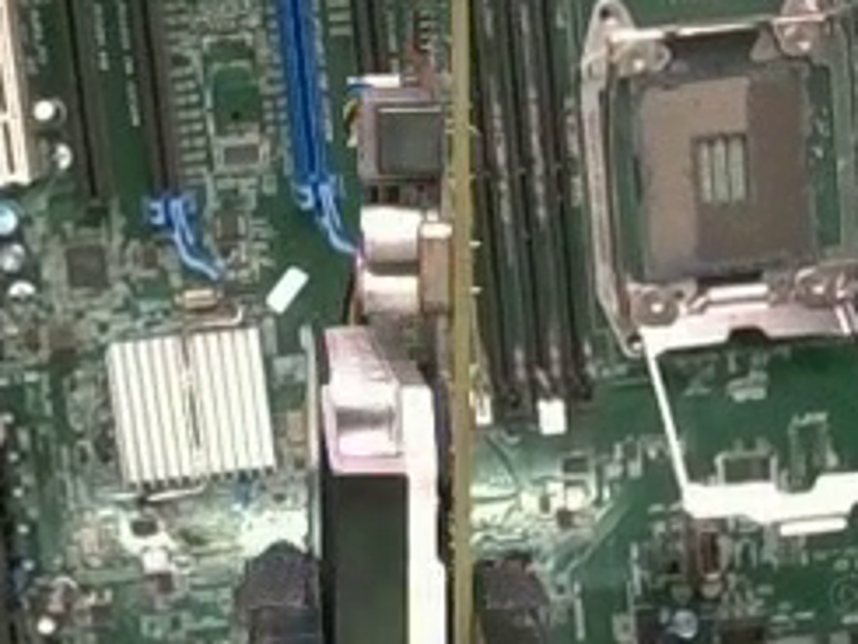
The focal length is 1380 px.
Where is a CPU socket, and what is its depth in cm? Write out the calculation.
Location: (716, 229)
Endpoints: (708, 27), (734, 334)
Size in pixels = √((734 − 708)² + (334 − 27)²) = 308 px
Physical size ≈ 8.6 cm
Depth = focal length × physical size ÷ size in pixels = 1380 × 8.6 ÷ 308 = 38.5 cm
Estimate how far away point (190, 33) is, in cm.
38.5
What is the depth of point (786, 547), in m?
0.406
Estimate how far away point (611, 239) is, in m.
0.393
